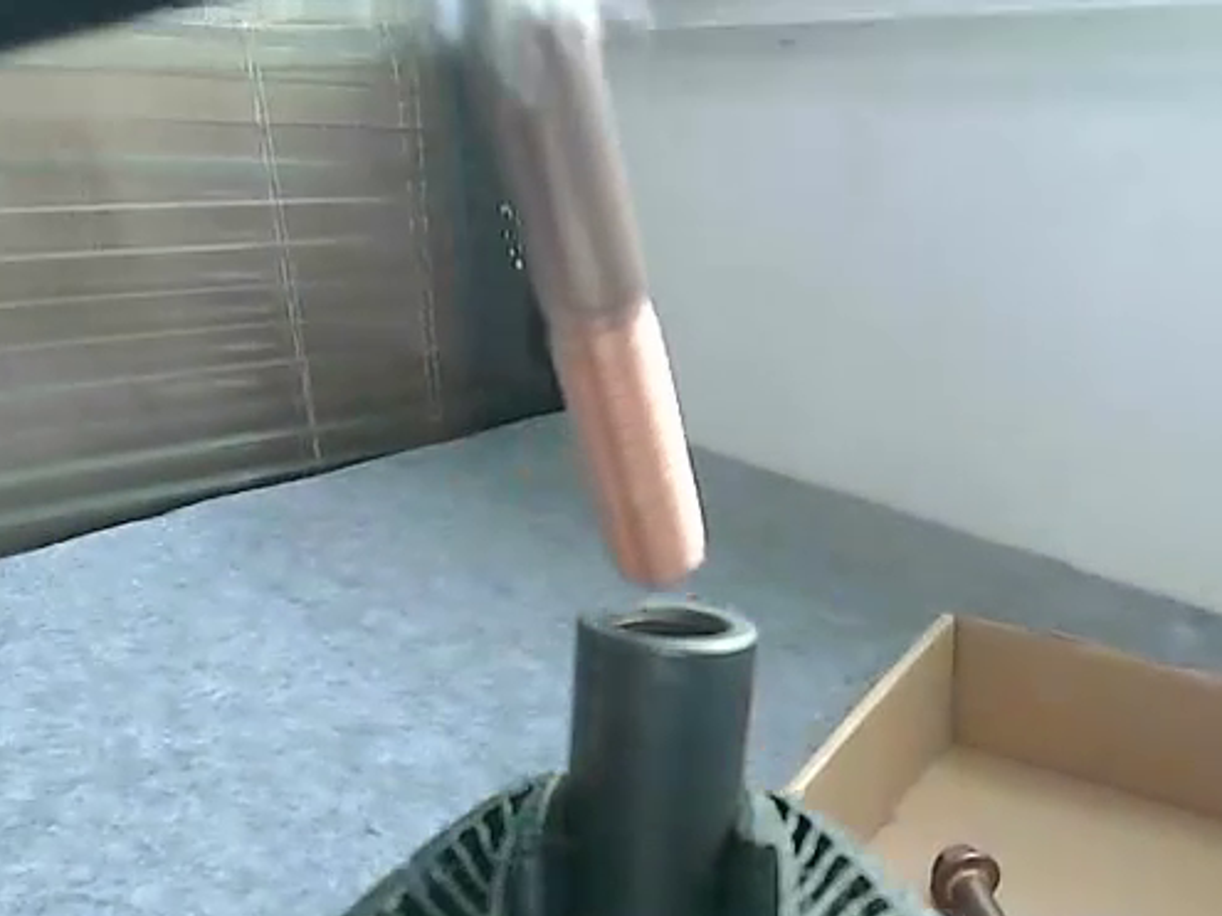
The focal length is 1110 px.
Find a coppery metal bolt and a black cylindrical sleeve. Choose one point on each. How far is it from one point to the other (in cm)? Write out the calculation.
Coppery metal bolt: pixel (601, 324), depth ≈ 10.5 cm
Black cylindrical sleeve: pixel (665, 744), depth ≈ 10.4 cm
Offset across the image ≈ 4.0 cm
Depth offset = 10.5 − 10.4 = 0.1 cm
Distance = √(offset across the image² + depth offset²) = √(4.0² + 0.1²) = 4.0 cm
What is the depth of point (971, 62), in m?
0.503
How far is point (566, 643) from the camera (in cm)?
48.3
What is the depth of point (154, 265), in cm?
62.7
